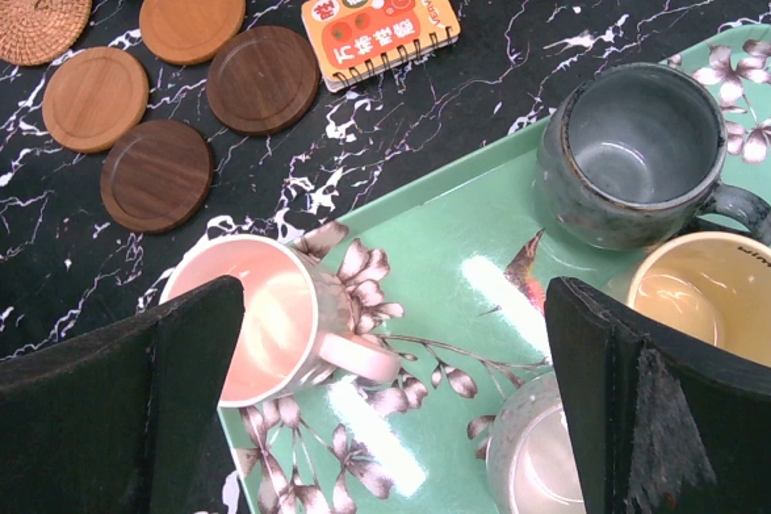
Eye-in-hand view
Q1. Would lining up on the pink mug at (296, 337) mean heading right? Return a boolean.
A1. false

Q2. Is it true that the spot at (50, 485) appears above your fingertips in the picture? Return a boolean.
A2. False.

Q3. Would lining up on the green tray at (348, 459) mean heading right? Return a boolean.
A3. false

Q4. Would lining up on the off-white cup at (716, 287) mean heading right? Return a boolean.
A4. true

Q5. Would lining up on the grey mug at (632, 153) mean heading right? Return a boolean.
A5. true

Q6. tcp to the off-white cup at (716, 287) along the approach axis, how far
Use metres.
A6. 0.071 metres.

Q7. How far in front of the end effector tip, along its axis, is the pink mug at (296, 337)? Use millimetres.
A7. Estimated 82 millimetres.

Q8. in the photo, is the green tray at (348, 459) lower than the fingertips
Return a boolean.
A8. True.

